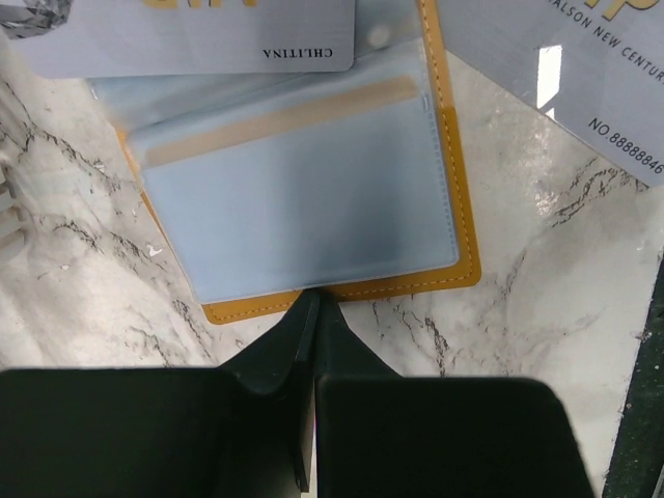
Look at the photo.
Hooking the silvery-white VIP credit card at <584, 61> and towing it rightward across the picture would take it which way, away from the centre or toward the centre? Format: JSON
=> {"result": "away from the centre"}
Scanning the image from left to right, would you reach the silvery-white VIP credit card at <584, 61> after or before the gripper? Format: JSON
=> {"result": "after"}
